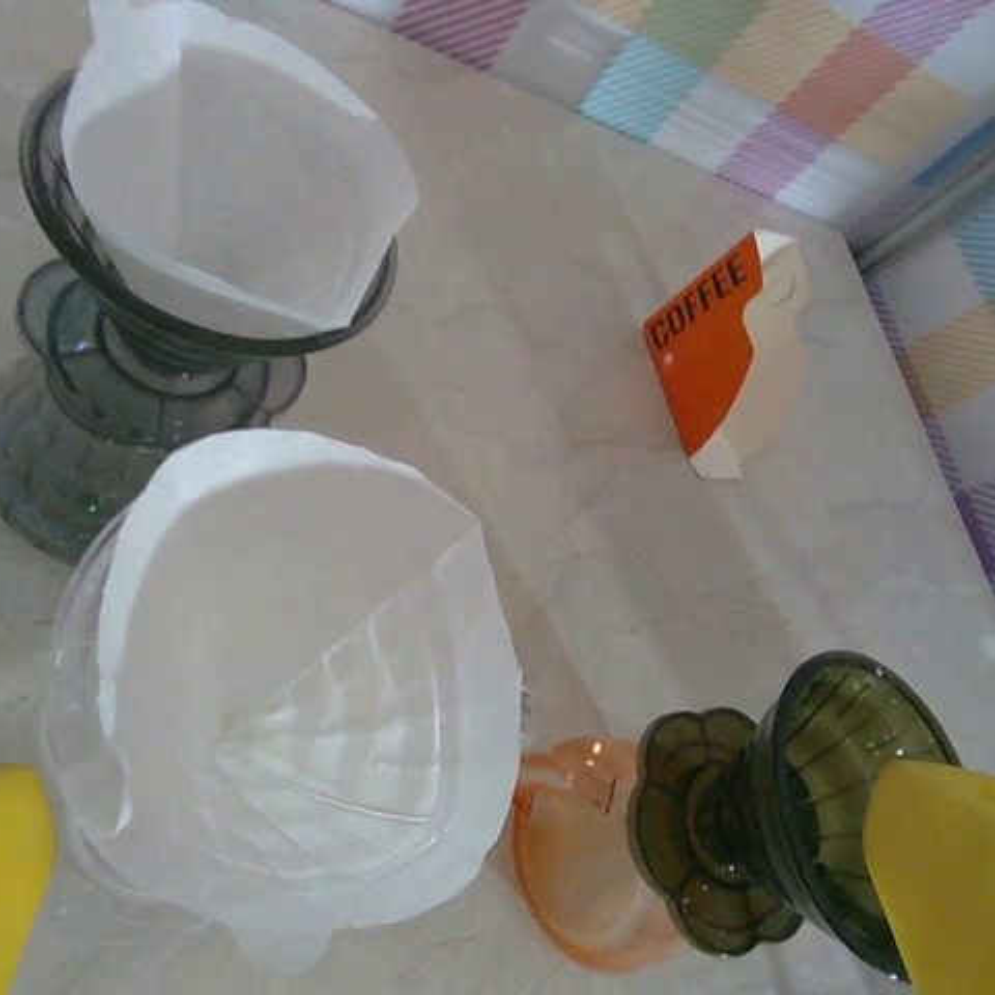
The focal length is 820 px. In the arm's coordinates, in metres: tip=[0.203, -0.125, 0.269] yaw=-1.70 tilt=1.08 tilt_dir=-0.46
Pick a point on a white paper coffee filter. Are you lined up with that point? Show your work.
White paper coffee filter: pixel (309, 693)
Spot straight below the gripper: (236, 877)
Error right in the picture ≈ 0.030 m
Error up in the picture ≈ 0.053 m
Picture right, in the arm's axes = (cos(yaw), sin(yaw)) = (cos(-1.70), sin(-1.70)) = (-0.129, -0.992)
Picture up, in the arm's axes = (-sin(yaw), cos(yaw)) = (0.992, -0.129)
Move = error right * picture right + error up * picture up = 0.030 * (-0.129, -0.992) + 0.053 * (0.992, -0.129) = (0.049, -0.037) m
Goal = tip + move = (0.203, -0.125) + (0.049, -0.037) = (0.252, -0.162) m
Distance to move = sqrt(0.049^2 + (-0.037)^2) = 0.061 m
Lined up (within 0.02 m)? 0.061 >= 0.02, so no
